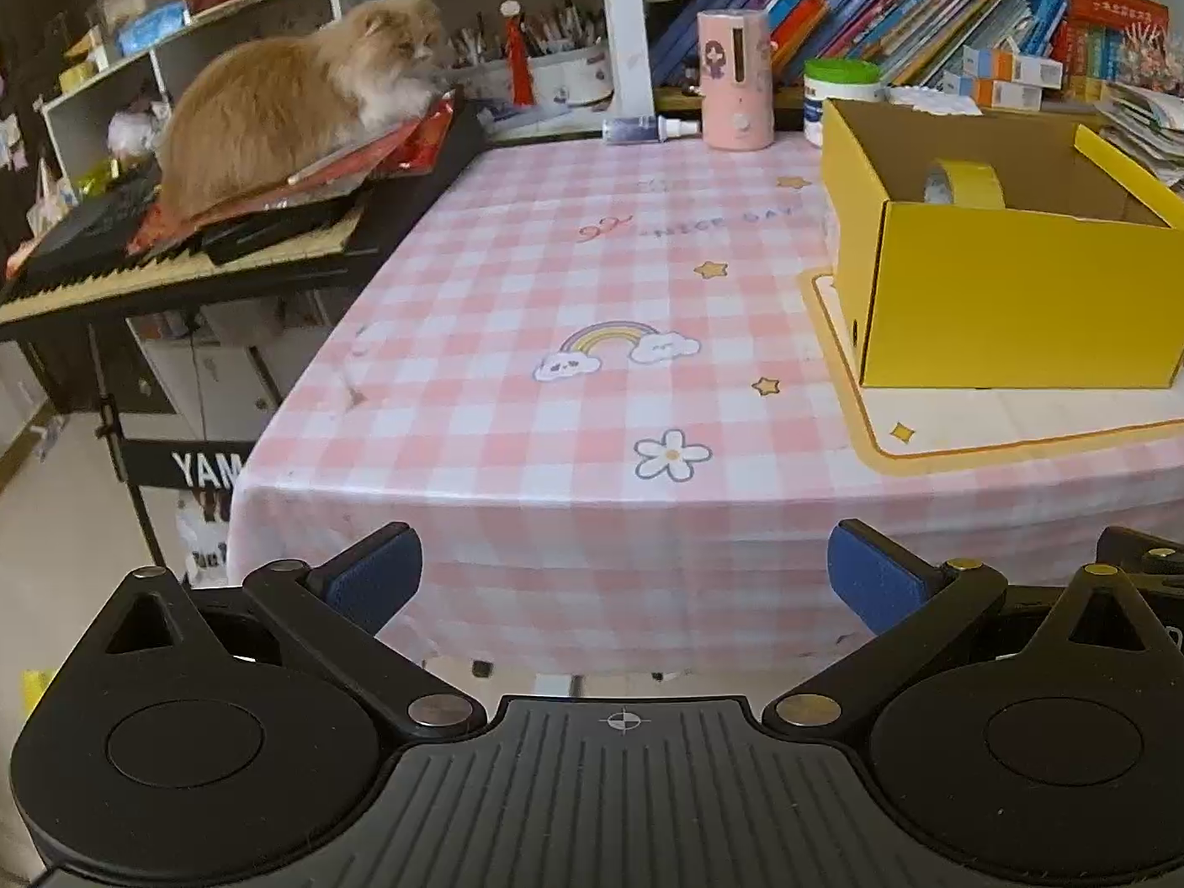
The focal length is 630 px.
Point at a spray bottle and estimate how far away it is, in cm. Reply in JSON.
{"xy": [648, 129], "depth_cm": 72.6}
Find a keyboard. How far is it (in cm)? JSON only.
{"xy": [171, 270], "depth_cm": 61.0}
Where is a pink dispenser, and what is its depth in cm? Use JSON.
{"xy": [736, 78], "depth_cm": 63.9}
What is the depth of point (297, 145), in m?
0.619
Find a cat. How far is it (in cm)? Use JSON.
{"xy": [289, 93], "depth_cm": 61.8}
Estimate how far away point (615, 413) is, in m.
0.358
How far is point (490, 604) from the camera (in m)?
0.365
